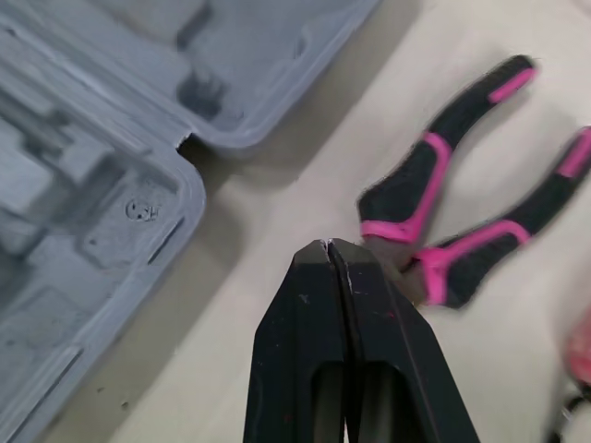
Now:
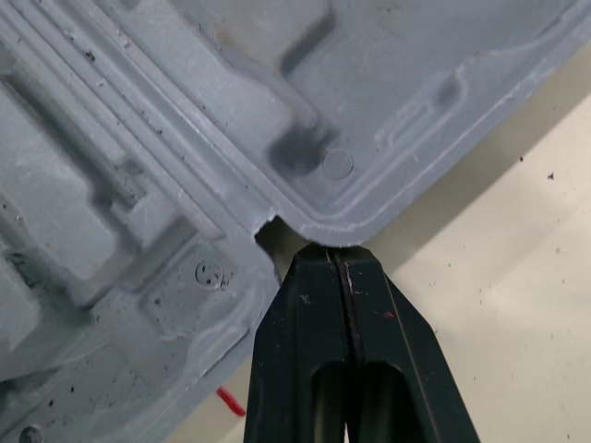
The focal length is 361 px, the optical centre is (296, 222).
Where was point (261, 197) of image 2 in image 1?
moved
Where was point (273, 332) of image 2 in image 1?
on the gripper
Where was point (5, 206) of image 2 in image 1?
out of view
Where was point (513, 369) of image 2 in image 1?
out of view
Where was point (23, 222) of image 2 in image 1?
out of view
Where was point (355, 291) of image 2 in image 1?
on the gripper
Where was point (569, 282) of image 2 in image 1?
out of view
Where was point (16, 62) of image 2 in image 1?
out of view
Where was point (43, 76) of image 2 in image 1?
out of view
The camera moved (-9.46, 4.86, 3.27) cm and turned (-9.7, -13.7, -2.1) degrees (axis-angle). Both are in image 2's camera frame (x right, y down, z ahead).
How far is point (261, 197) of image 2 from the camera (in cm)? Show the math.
Match in image 1: it moved, so can't triangulate
Depth by eye ≈ 8.4 cm
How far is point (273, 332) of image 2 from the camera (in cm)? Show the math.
Match in image 1: it moves with the camera, so can't triangulate
Depth by eye ≈ 6.3 cm
